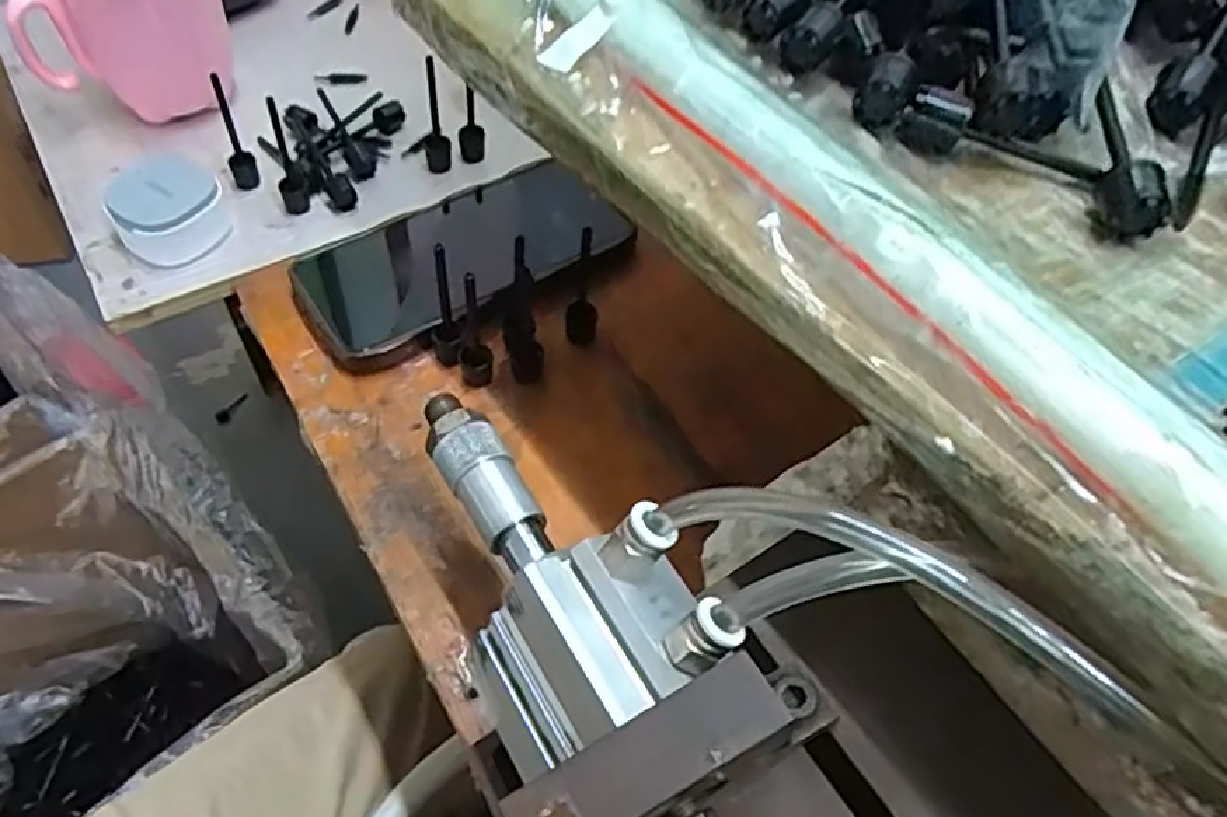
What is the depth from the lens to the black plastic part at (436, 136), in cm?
45.0
